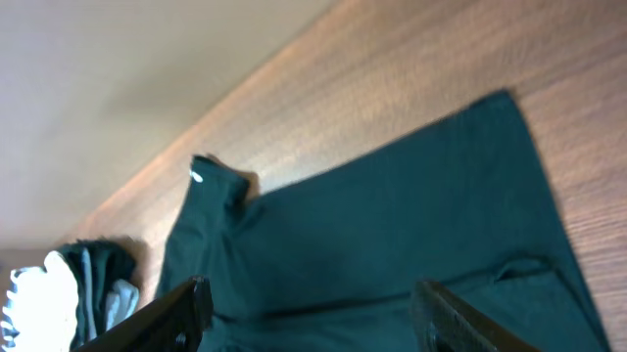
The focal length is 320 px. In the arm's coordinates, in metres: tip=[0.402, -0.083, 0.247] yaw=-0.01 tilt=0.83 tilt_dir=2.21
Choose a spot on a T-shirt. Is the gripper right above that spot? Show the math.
T-shirt: at (434, 210)
Spot straight below the gripper: (460, 256)
Offset right in the picture ≈ -0.021 m
Offset up in the picture ≈ 0.045 m
Picture right, in the arm's axes = (cos(yaw), sin(yaw)) = (cos(-0.01), sin(-0.01)) = (1.000, -0.010)
Picture up, in the arm's axes = (-sin(yaw), cos(yaw)) = (0.010, 1.000)
Move = offset right × picture right + offset up × picture up = -0.021 × (1.000, -0.010) + 0.045 × (0.010, 1.000) = (-0.021, 0.045) m
New position = tip + move = (0.402, -0.083) + (-0.021, 0.045) = (0.381, -0.038) m
Distance to move = √((-0.021)² + 0.045²) = 0.050 m
Lined up (within 0.02 m)? 0.050 ≥ 0.02, so no
